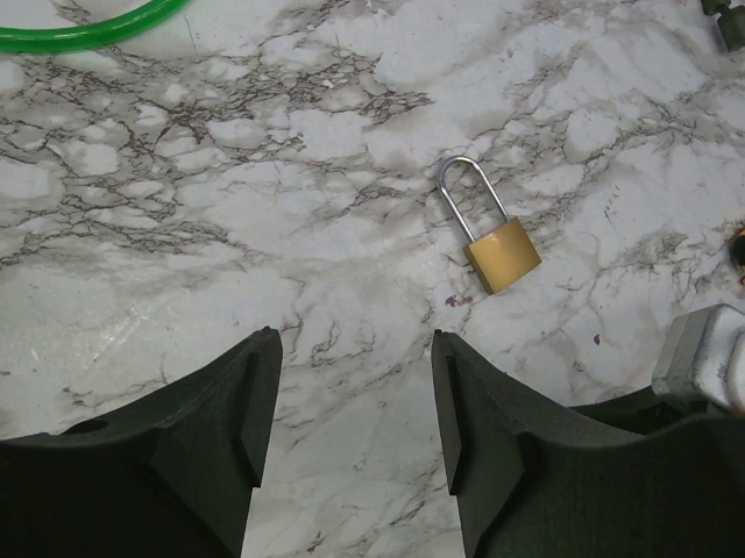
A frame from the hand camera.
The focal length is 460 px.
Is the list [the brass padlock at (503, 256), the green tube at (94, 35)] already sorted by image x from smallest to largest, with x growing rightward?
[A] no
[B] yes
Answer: [A] no
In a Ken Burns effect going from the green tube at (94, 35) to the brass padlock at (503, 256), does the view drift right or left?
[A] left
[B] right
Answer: [B] right
